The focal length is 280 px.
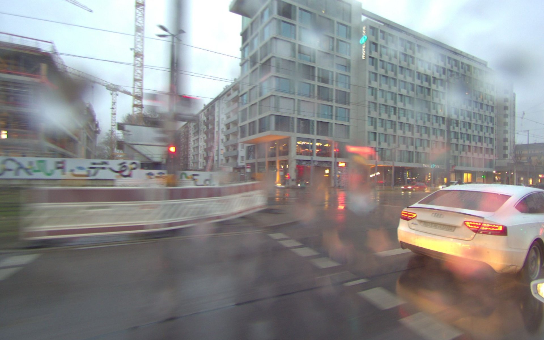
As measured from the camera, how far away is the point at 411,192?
166 inches

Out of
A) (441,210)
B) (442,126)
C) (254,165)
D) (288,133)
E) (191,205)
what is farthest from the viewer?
(442,126)

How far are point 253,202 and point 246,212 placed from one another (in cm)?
64

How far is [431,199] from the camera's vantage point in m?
4.04

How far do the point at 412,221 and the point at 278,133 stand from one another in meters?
38.7

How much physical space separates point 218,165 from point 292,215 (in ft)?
8.91

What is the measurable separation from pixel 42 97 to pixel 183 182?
40.5m

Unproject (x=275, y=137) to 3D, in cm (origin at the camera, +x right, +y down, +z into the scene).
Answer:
(33, -613, 5171)

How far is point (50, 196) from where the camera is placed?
17.3 ft

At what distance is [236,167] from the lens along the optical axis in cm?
863

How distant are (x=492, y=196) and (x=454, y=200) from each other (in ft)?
1.99

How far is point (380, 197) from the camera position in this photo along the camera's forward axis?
452 cm

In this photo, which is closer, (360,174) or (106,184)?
(106,184)

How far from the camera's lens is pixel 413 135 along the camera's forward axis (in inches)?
2388

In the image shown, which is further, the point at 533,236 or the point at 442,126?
the point at 442,126

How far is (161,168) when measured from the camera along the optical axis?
631 cm

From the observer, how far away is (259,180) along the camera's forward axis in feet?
31.1

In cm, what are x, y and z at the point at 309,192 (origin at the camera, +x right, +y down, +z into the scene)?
(532, 303, 4232)

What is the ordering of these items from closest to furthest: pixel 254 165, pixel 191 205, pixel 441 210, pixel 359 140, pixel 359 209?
pixel 441 210 < pixel 191 205 < pixel 254 165 < pixel 359 209 < pixel 359 140

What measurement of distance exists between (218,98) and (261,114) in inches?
1647

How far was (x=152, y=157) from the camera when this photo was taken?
6201 millimetres

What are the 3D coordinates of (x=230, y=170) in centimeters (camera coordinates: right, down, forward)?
(-127, -5, 821)

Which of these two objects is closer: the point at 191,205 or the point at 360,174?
the point at 191,205
